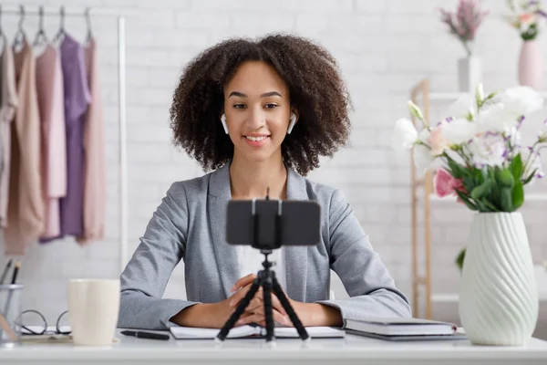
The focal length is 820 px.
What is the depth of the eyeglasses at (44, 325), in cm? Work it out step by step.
Opposite edges: (20, 330), (70, 330)
True size across the line of sight ≈ 8.6 cm
Size in pixels = 70 - 20 = 50 px
Depth = focal length · true size / size in pixels = 820 · 8.6 / 50 = 141.0 cm
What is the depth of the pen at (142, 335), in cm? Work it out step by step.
Opposite edges: (120, 333), (170, 337)
True size across the line of sight ≈ 7.8 cm
Size in pixels = √((170 - 120)² + (337 - 333)²) = 50 px
Depth = focal length · true size / size in pixels = 820 · 7.8 / 50 = 127.9 cm
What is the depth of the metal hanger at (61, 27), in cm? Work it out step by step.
Opposite edges: (63, 5), (54, 43)
True size across the line of sight ≈ 16.3 cm
Size in pixels = √((63 - 54)² + (43 - 5)²) = 39 px
Depth = focal length · true size / size in pixels = 820 · 16.3 / 39 = 342.7 cm
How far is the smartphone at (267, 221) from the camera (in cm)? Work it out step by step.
Opposite edges: (226, 223), (320, 223)
True size across the line of sight ≈ 13.8 cm
Size in pixels = 320 - 226 = 94 px
Depth = focal length · true size / size in pixels = 820 · 13.8 / 94 = 120.4 cm
